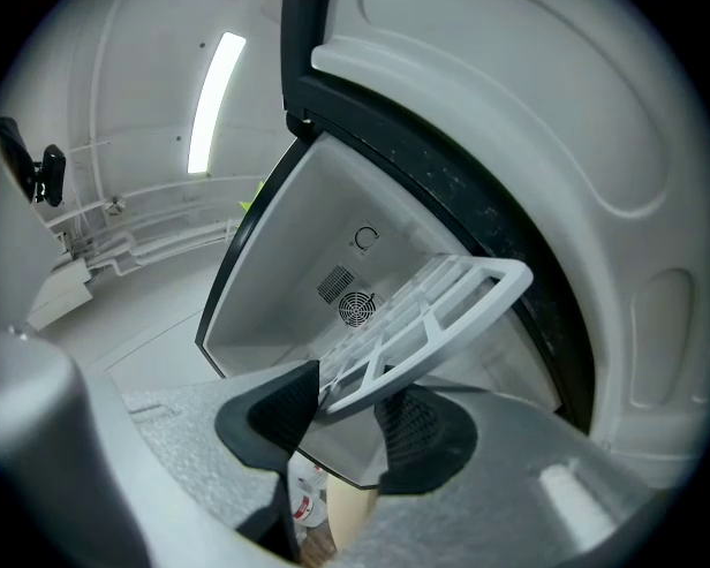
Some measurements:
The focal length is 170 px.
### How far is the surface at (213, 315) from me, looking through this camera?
roughly 21.2 centimeters

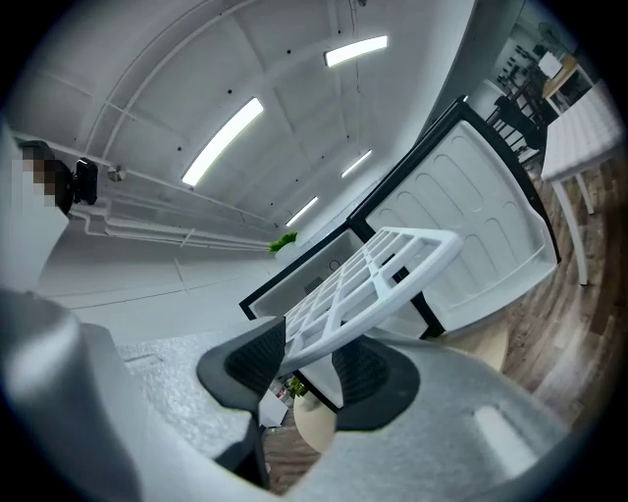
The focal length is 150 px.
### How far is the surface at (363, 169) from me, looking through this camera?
roughly 505.6 centimeters

